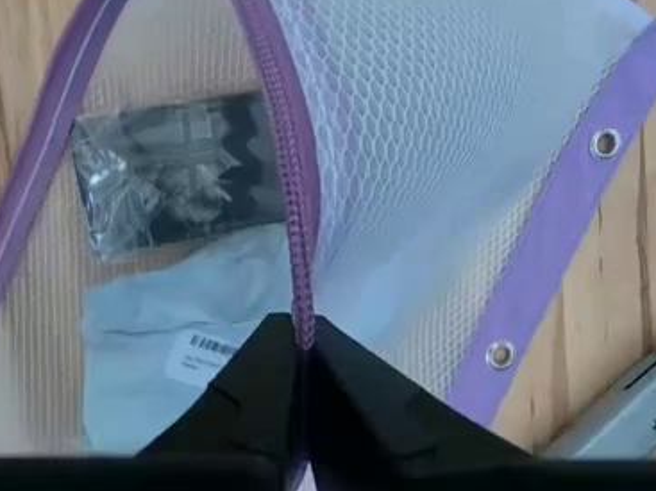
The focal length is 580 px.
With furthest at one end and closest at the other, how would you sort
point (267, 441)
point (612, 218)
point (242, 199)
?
point (612, 218), point (242, 199), point (267, 441)

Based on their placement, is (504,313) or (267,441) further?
(504,313)

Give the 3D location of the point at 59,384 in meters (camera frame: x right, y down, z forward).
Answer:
(-0.118, 0.062, 0.239)

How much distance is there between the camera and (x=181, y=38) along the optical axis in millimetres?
236

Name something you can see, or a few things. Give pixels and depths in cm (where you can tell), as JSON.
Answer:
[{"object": "dark crinkled packet", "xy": [176, 181], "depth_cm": 23.6}, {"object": "barcode", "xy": [211, 347]}, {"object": "clear mesh bag", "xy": [426, 83]}]

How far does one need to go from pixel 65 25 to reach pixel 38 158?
0.189 ft

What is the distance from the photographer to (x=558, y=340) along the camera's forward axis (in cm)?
29.5

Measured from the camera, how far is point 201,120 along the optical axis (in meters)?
0.23

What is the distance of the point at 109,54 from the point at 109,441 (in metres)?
0.17

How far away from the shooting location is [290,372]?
79 millimetres

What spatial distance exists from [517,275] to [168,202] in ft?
0.51

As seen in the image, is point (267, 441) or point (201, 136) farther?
point (201, 136)

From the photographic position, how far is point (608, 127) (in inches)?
10.71

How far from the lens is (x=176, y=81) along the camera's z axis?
0.24 meters

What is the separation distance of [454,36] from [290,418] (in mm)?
206

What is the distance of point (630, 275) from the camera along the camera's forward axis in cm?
29.9

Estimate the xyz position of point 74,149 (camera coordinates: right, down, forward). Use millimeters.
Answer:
(-109, -42, 235)

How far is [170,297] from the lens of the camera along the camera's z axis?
0.760 ft
